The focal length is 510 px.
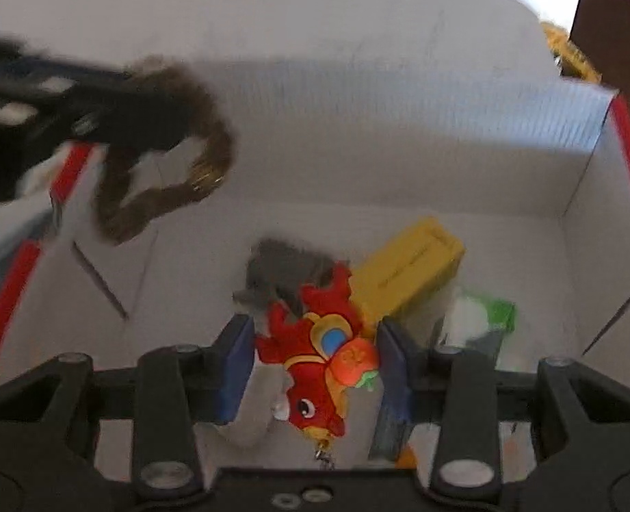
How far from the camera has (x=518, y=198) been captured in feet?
0.986

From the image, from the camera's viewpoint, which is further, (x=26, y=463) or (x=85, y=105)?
(x=85, y=105)

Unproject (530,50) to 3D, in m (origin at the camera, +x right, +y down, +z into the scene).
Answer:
(0.202, -0.187, 0.416)

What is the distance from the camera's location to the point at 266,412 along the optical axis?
9.40 inches

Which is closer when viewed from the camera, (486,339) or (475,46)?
(486,339)

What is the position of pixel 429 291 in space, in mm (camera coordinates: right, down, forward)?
(63, 20, 274)

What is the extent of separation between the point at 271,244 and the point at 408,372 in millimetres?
190

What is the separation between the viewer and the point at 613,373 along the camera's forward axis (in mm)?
210

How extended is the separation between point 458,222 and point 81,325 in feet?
0.756

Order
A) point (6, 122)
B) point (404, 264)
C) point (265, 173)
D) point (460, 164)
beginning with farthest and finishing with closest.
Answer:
point (265, 173)
point (460, 164)
point (404, 264)
point (6, 122)

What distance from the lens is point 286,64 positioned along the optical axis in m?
0.248

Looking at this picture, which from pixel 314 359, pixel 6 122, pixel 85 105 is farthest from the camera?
pixel 314 359

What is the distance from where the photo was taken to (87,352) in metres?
0.246

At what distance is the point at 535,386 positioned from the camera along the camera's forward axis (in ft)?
0.287

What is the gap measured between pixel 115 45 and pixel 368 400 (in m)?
0.427

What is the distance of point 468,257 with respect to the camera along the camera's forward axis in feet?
0.985

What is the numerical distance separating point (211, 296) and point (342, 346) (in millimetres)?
176

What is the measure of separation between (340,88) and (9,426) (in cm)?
23.2

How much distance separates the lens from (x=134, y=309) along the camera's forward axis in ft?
0.964

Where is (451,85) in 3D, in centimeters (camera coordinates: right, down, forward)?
(7.0, -8.6, 24.4)

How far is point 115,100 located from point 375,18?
0.397 metres

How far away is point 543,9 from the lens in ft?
3.668

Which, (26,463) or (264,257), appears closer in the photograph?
(26,463)
